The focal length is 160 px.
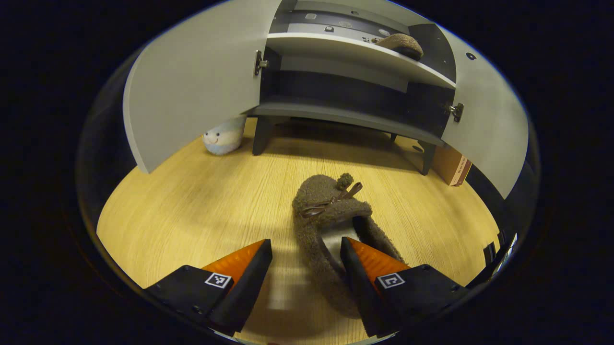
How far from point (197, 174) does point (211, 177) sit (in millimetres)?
40

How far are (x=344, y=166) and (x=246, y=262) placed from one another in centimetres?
31.2

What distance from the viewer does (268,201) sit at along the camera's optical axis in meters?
0.242

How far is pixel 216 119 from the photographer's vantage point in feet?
0.507

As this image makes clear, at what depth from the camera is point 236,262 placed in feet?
0.307

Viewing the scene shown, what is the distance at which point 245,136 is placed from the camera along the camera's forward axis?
419 mm

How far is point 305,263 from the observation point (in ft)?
0.540

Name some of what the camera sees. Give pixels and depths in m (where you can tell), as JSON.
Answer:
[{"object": "wood-grain floor", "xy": [201, 201], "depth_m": 0.215}, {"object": "floor slipper", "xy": [331, 230]}, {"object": "plush toy", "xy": [222, 137], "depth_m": 0.303}]

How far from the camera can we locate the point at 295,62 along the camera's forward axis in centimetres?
39.5

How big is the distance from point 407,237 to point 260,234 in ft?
0.804

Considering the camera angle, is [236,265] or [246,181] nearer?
[236,265]

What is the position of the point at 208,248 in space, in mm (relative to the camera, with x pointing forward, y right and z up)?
(153, -131, -113)

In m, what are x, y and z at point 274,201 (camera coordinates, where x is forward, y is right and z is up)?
(0.243, -0.052, -0.048)

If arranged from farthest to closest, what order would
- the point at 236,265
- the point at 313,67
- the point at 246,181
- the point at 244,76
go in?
the point at 313,67
the point at 246,181
the point at 244,76
the point at 236,265

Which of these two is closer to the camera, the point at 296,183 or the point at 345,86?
the point at 296,183

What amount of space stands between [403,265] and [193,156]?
453 millimetres

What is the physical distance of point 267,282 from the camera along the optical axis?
0.444 feet

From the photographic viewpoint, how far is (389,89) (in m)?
0.448
